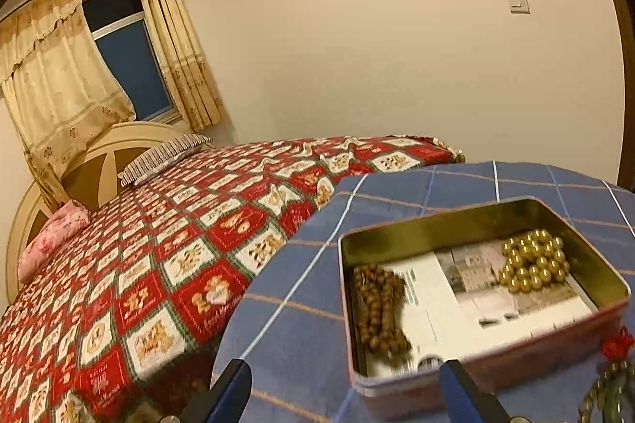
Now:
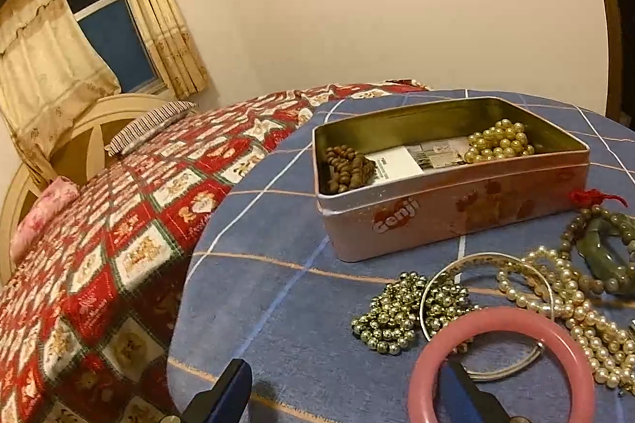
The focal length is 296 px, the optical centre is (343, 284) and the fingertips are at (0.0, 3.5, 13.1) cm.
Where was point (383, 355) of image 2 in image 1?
out of view
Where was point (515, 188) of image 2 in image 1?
[549, 347]
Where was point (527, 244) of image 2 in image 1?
[553, 408]
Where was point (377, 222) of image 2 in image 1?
[410, 395]
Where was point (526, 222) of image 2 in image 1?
[556, 374]
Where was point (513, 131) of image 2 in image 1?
[551, 248]
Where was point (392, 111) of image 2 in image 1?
[424, 218]
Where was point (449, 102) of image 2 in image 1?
[482, 206]
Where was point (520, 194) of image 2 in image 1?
[553, 351]
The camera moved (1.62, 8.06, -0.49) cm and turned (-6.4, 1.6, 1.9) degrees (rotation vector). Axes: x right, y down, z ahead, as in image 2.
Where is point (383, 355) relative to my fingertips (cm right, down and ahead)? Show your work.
Match in image 1: out of view, so can't triangulate
Depth ≈ 13.2 cm
Right of the camera = (x − centre x) × depth ÷ focal length = (383 − 343) × 13.2 ÷ 296 = 1.8 cm
Down from the camera = (y − centre y) × depth ÷ focal length = (355 − 284) × 13.2 ÷ 296 = 3.2 cm
Offset = (right, down, depth) − fingertips = (1.8, 3.2, 13.2) − (0.0, 3.5, 13.1) = (1.8, -0.3, 0.1) cm
Would closing now pinch that exact spot? yes
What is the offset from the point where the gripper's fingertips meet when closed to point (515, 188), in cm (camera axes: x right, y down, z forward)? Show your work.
Match in image 1: (549, 347)
Lens distortion: too large to triangulate
Depth ≈ 15.5 cm
Right of the camera ≈ 10.7 cm
Down from the camera ≈ -6.0 cm
Offset = (right, down, depth) − fingertips = (10.7, -6.0, 15.5) − (0.0, 3.5, 13.1) = (10.7, -9.5, 2.4) cm
Would closing now pinch that exact spot? no
